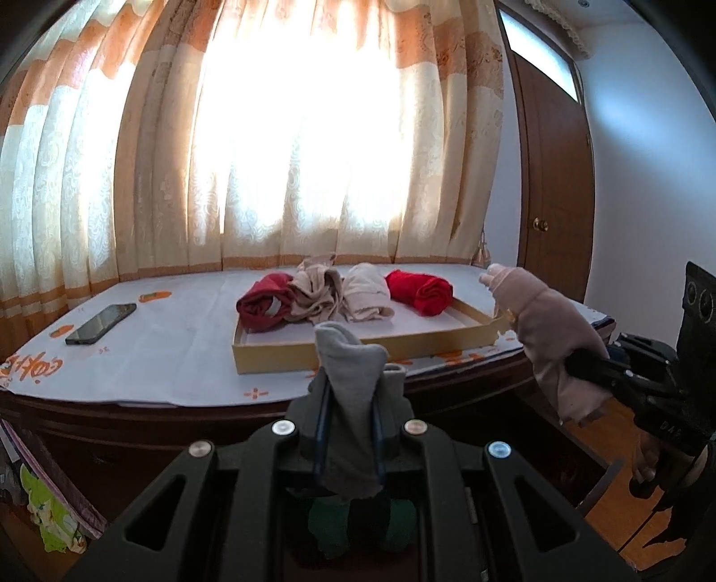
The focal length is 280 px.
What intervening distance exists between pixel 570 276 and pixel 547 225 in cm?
41.9

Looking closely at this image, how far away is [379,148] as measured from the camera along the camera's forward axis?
612mm

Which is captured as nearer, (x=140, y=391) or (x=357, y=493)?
(x=357, y=493)

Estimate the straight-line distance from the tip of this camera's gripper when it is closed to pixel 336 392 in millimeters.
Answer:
37

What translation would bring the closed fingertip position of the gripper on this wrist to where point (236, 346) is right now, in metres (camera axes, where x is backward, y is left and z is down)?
(-0.078, 0.092, -0.002)

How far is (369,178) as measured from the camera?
635 mm

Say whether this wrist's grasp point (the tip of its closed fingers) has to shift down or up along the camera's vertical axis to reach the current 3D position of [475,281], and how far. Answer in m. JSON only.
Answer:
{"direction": "up", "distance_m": 0.092}

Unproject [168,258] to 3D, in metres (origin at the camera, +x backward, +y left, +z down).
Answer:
(-0.564, 0.447, -0.117)

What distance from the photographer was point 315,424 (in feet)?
0.248

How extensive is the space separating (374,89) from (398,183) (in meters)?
0.275

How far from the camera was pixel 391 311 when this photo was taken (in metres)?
0.338

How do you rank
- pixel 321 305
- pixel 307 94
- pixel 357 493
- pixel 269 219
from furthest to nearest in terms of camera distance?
pixel 269 219 → pixel 307 94 → pixel 321 305 → pixel 357 493

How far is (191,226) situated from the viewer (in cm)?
55.3

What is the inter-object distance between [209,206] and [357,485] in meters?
0.644

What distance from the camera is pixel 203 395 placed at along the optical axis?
182mm

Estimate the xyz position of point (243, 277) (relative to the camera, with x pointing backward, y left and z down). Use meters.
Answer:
(-0.566, 0.233, -0.063)

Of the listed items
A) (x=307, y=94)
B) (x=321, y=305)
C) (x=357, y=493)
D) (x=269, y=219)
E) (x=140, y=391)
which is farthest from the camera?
(x=269, y=219)

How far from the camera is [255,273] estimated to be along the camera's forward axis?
0.604 meters

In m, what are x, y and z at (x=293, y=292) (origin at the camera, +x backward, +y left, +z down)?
(-0.313, 0.065, -0.016)

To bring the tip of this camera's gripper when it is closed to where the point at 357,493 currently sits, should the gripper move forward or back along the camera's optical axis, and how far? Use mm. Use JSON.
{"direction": "back", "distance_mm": 44}

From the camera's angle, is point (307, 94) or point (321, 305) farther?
point (307, 94)

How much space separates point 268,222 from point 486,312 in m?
0.514

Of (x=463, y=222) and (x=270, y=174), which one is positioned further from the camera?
(x=463, y=222)

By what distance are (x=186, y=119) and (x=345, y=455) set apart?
0.686 meters

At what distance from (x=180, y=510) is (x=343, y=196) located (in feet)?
2.236

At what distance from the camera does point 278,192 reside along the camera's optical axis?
0.592 meters

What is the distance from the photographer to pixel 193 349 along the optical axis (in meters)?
0.249
